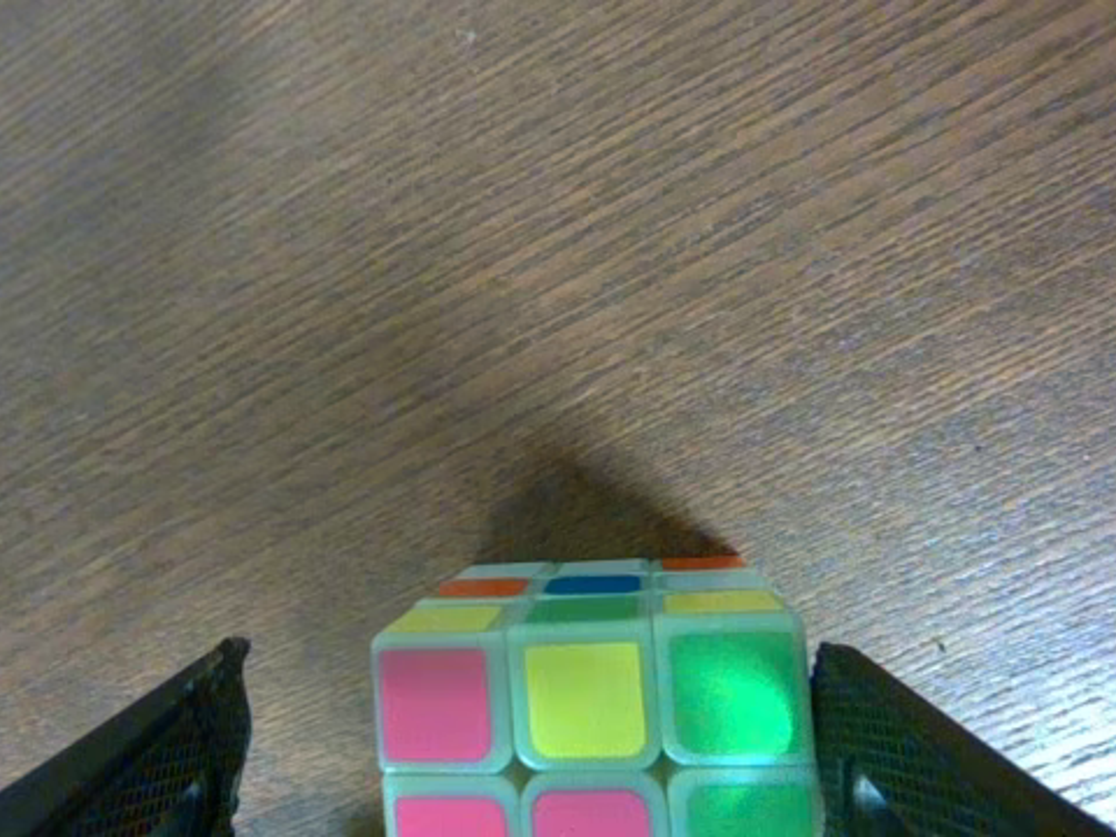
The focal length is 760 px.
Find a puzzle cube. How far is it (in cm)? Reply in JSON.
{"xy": [438, 652], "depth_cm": 9.5}
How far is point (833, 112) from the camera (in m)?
0.147
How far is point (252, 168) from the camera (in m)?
0.168
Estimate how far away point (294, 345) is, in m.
0.165
